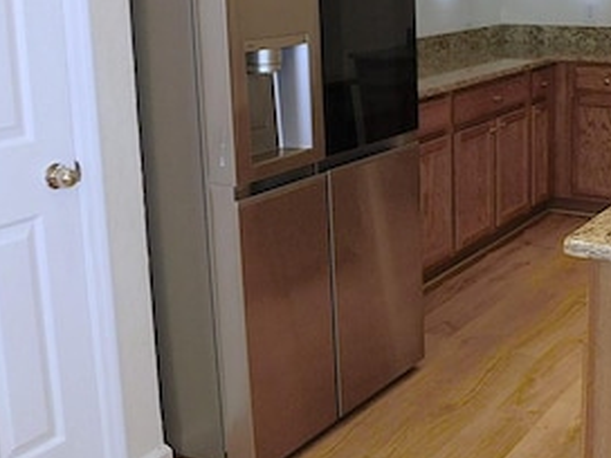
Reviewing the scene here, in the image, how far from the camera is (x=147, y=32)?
2674 millimetres

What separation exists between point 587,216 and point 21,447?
346 cm

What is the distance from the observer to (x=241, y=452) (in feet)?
9.29

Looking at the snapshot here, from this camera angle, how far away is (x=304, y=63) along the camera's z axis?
8.93ft

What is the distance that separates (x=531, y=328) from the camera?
12.4ft

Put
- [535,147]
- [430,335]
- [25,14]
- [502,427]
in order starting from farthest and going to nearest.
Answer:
[535,147] → [430,335] → [502,427] → [25,14]

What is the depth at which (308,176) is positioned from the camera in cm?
283

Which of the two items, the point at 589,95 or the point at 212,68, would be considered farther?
the point at 589,95

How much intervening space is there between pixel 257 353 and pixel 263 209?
0.39 meters

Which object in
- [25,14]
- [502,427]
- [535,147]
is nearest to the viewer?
[25,14]

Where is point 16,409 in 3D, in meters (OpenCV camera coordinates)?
(-0.68, 0.43, 2.56)

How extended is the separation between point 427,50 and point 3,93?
291cm

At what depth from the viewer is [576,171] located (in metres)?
5.16

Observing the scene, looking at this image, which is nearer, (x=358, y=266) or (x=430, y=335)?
(x=358, y=266)

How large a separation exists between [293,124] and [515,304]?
1673mm

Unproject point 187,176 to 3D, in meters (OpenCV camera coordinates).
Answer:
(-0.31, -0.14, 2.70)

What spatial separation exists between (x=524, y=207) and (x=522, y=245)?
27 centimetres

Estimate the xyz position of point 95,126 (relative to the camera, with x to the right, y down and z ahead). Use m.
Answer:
(-0.52, -0.26, 2.57)

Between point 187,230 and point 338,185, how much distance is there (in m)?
0.47

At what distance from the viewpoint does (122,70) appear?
261 centimetres

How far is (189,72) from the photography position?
8.53ft

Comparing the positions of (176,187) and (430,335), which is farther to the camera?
(430,335)

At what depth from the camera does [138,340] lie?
2814mm
